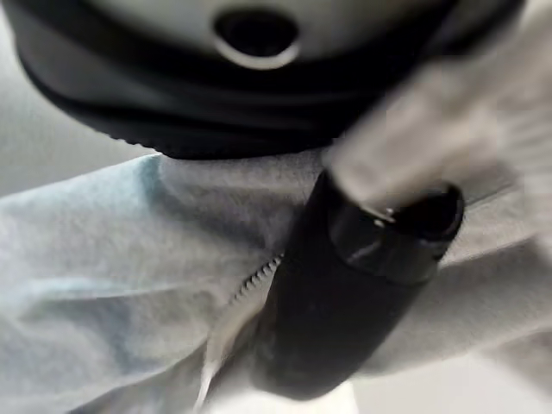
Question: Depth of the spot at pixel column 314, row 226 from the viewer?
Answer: Around 68 millimetres.

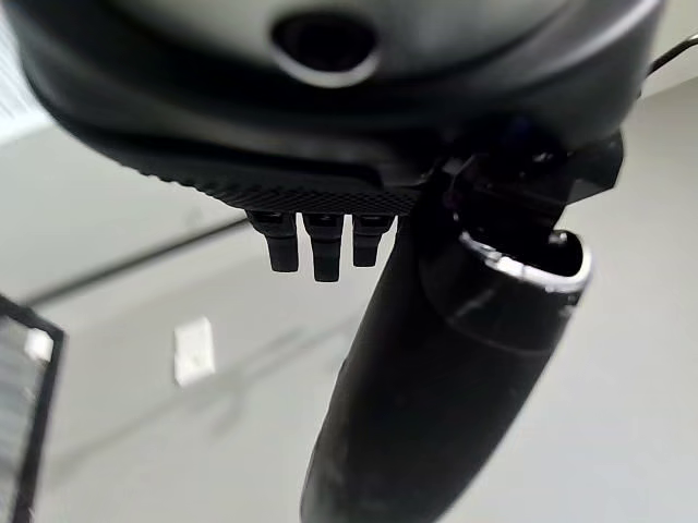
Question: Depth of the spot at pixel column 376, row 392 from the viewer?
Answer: Around 83 millimetres.

